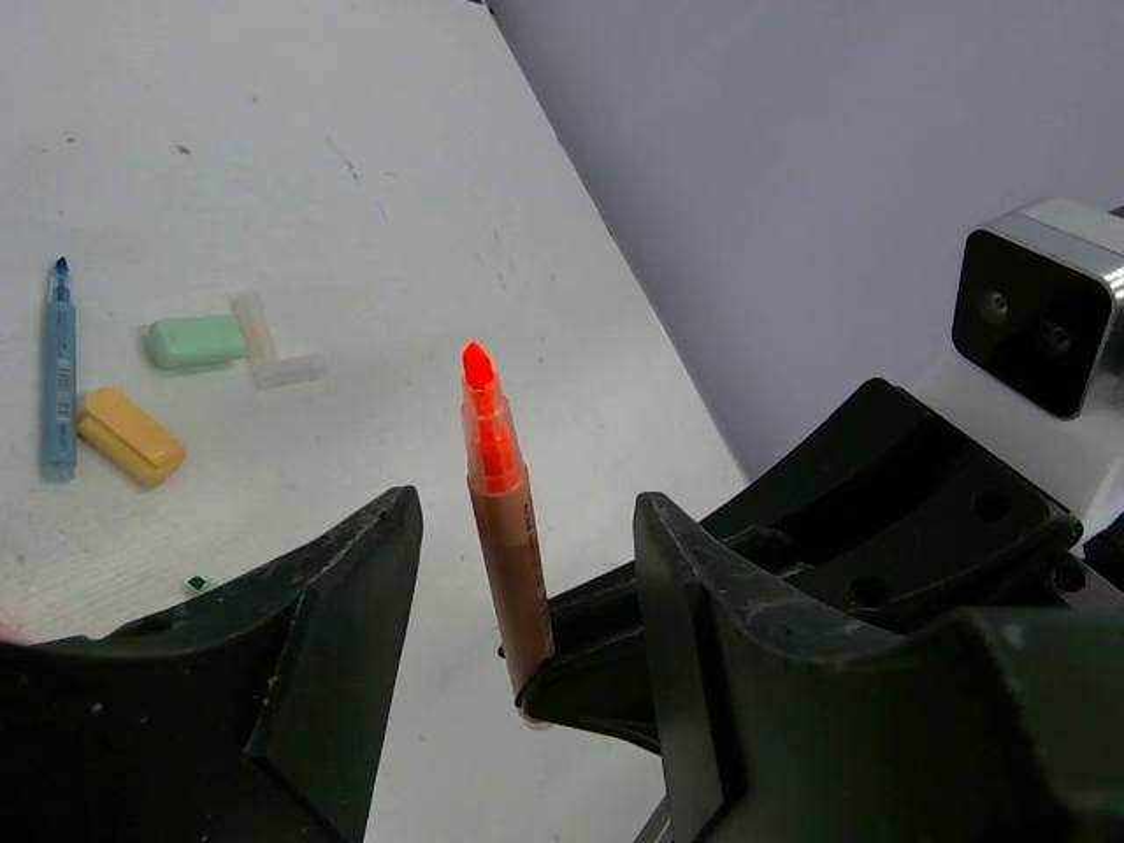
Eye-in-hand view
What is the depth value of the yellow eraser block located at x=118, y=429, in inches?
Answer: 11.5
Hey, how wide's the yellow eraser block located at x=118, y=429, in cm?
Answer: 2.3
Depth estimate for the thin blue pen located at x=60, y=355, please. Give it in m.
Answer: 0.294
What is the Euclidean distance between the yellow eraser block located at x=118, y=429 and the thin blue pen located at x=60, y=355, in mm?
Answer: 41
